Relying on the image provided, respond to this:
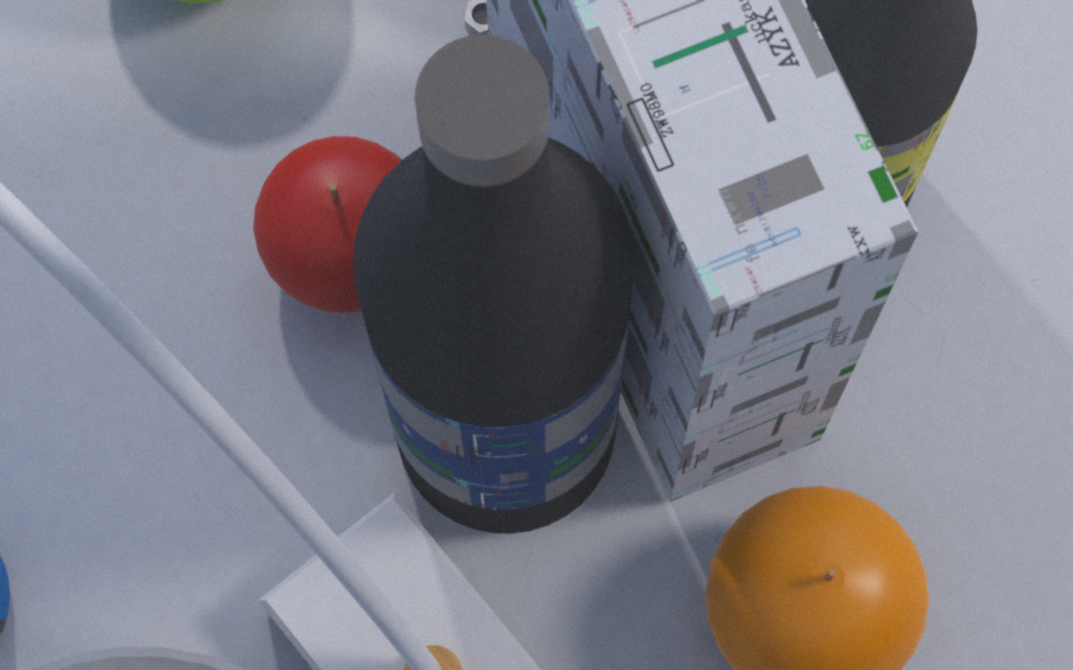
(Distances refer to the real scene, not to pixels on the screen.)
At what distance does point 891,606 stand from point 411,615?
156 millimetres

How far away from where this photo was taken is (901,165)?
0.73 metres

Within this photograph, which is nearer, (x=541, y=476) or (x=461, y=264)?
(x=461, y=264)

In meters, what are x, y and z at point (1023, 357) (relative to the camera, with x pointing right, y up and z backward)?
(0.170, -0.008, -0.812)

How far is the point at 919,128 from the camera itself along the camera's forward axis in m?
0.71

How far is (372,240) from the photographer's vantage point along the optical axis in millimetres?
614

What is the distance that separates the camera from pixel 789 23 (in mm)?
606

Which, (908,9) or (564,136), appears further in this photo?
(564,136)

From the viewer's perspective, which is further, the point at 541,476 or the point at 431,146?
the point at 541,476

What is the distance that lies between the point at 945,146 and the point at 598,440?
0.636 feet

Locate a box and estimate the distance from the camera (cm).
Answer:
[725, 214], 59.2 cm

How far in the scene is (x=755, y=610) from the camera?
729mm

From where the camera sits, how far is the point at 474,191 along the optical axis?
21.07 inches

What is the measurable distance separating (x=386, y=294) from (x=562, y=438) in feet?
0.32

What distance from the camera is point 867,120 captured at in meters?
0.69

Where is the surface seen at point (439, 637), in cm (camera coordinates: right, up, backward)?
(-3.2, -9.9, -76.1)

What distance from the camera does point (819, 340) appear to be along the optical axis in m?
0.66

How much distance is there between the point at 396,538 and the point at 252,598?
0.191 feet
